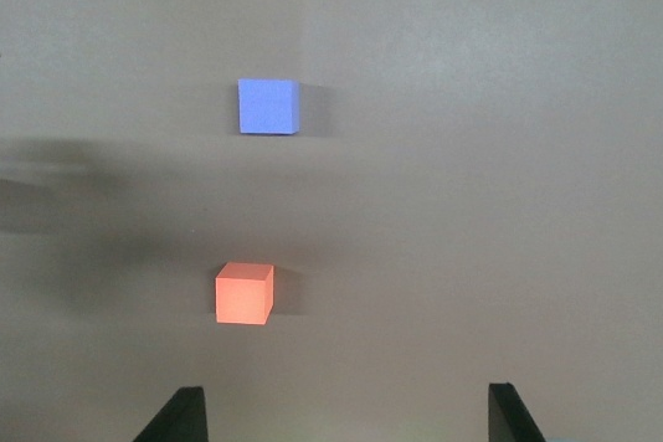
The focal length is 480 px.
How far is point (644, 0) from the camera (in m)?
0.580
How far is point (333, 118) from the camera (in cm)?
61.0
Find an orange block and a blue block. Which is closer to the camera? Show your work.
Orange block: at (245, 284), depth ≈ 60.3 cm
Blue block: at (267, 101), depth ≈ 54.5 cm
Compare the depths: 54.5 < 60.3
Answer: blue block
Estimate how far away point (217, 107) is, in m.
0.604
